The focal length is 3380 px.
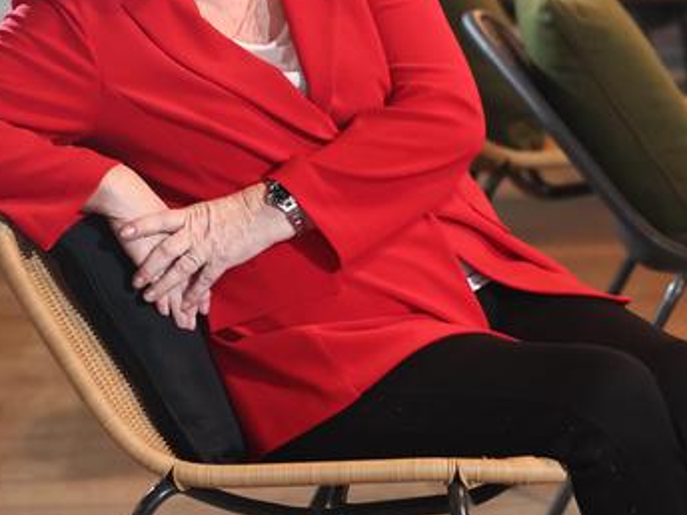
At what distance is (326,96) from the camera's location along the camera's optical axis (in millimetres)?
3694

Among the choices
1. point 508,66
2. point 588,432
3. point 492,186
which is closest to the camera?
point 588,432

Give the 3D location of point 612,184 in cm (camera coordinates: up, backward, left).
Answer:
(10, -446, -35)

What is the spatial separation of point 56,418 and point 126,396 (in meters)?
2.23

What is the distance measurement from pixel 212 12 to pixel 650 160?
0.89 metres

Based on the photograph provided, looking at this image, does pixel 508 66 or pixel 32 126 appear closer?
pixel 32 126

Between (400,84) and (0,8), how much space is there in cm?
853

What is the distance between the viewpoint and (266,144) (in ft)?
11.9

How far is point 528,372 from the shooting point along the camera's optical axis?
135 inches

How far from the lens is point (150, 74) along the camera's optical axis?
3623mm

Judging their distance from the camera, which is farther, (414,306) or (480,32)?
(480,32)

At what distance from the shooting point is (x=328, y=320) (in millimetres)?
3587

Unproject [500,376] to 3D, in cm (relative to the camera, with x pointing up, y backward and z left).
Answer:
(-12, -343, -16)

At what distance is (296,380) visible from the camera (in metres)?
3.53

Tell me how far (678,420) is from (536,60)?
1.17m

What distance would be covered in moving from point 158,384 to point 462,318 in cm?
36

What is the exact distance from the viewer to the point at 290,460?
11.7 feet

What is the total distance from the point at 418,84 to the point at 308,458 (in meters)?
0.44

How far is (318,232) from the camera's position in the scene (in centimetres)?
361

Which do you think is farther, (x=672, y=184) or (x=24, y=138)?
(x=672, y=184)

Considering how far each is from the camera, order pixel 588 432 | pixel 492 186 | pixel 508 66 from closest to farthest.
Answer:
pixel 588 432
pixel 508 66
pixel 492 186

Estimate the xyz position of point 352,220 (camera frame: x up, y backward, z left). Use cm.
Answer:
(4, -357, -1)

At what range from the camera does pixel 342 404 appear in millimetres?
3499
